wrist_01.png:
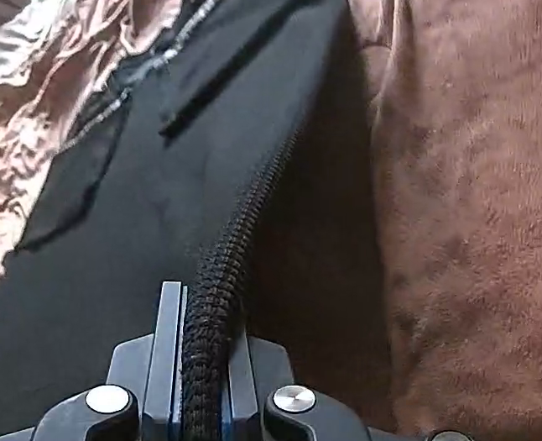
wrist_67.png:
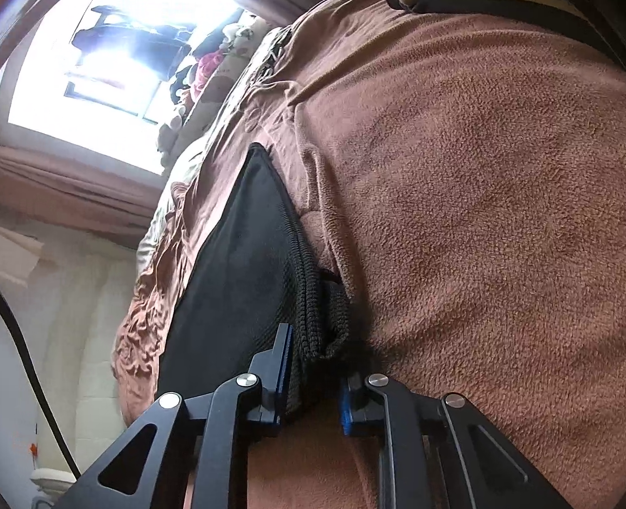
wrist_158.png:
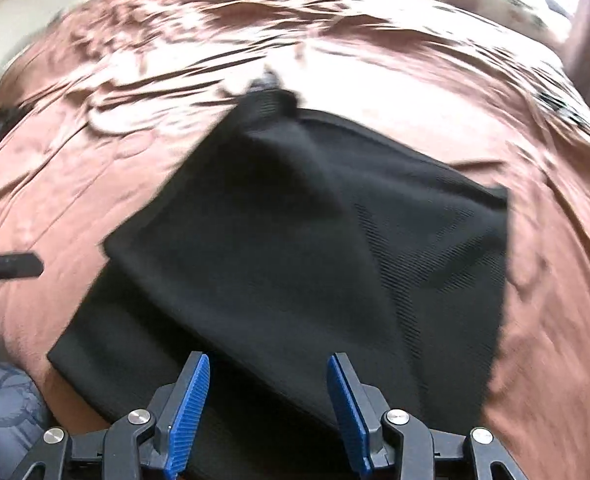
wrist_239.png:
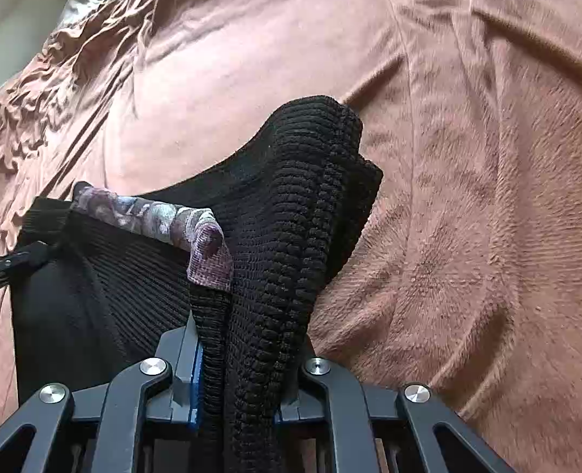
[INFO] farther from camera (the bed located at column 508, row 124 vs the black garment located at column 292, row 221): bed
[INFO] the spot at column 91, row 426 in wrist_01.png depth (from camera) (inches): 2.9
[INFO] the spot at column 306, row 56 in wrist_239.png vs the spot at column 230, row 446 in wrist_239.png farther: spot at column 306, row 56 in wrist_239.png
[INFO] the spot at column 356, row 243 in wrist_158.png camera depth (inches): 7.6
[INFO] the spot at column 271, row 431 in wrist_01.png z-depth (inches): 3.2
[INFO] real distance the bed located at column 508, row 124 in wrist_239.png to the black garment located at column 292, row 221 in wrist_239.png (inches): 4.5
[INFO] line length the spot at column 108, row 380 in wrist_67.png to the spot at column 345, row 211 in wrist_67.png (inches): 54.1
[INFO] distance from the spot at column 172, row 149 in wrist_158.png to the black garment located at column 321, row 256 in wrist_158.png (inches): 8.8
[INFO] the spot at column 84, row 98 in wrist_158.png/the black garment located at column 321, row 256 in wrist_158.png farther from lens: spot at column 84, row 98 in wrist_158.png
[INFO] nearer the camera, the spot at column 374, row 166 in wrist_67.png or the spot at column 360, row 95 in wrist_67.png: spot at column 374, row 166 in wrist_67.png
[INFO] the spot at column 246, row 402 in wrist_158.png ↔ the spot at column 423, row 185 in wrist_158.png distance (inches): 8.3
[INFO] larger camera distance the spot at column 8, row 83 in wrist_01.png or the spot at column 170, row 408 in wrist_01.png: spot at column 8, row 83 in wrist_01.png
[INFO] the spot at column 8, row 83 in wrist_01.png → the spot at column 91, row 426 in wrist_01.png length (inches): 50.9
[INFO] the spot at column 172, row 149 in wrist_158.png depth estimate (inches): 12.3
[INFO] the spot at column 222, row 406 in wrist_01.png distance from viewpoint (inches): 3.4
